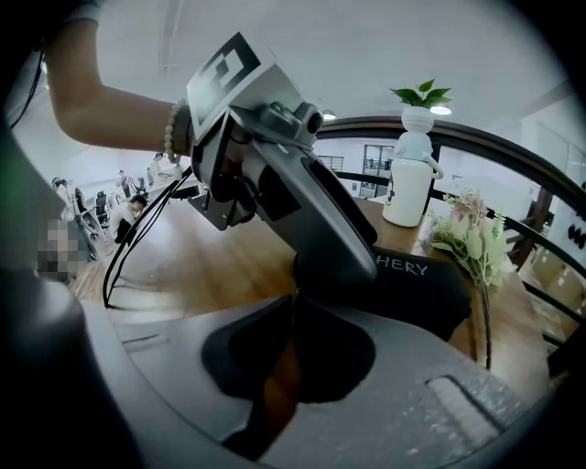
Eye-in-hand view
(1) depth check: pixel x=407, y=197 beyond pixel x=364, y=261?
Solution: yes
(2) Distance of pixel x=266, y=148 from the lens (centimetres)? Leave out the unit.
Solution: 9.0
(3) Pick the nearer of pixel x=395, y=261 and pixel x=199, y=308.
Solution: pixel x=395, y=261
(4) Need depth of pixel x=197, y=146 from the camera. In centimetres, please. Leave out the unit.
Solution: 10.5
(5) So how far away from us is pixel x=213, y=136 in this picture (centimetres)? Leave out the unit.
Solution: 9.7
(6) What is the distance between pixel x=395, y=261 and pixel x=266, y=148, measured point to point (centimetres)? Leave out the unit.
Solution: 12.2
